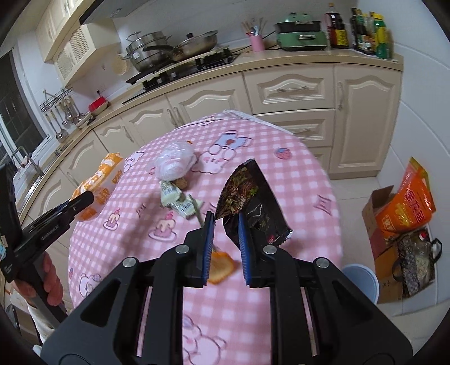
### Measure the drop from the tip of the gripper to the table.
I'd estimate 82 mm.

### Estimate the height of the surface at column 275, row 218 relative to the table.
Its height is 67 mm.

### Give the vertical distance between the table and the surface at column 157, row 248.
It's 0 mm up.

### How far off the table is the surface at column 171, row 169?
It's 43 mm up.

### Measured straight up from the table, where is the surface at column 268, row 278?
It's 112 mm up.

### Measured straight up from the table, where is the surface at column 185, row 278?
Its height is 122 mm.

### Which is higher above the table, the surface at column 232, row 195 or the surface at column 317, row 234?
It's the surface at column 232, row 195.

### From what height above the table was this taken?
It's 193 mm up.

